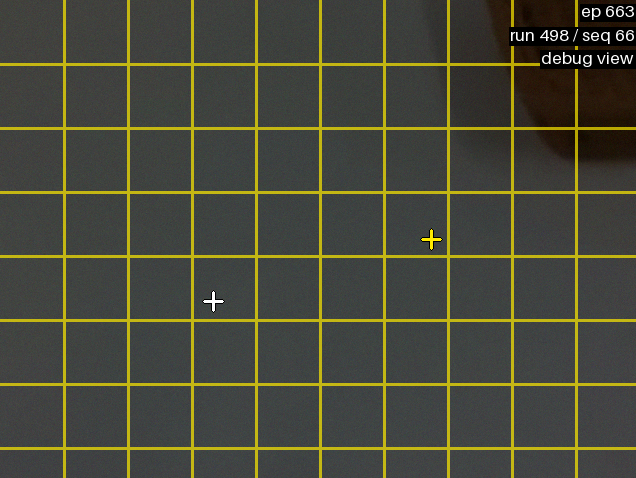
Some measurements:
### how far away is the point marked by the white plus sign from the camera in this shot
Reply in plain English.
Looks like 50.9 centimeters.

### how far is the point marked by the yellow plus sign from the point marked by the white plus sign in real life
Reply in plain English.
That's roughly 11.7 centimeters.

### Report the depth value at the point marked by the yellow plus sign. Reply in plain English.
Approximately 53.6 centimeters.

